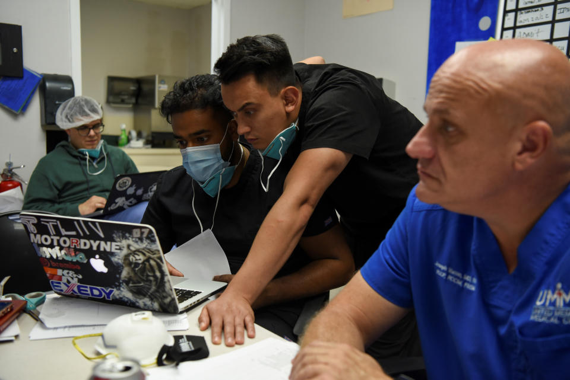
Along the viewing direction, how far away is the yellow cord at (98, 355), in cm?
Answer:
approx. 109.6 cm
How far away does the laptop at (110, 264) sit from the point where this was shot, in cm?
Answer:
approx. 120.0 cm
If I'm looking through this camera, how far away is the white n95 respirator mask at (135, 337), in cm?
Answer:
approx. 106.8 cm
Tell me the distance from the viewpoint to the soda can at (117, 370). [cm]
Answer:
approx. 91.0 cm
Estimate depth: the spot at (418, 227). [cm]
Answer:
approx. 114.9 cm
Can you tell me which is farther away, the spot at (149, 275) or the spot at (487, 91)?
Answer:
the spot at (149, 275)
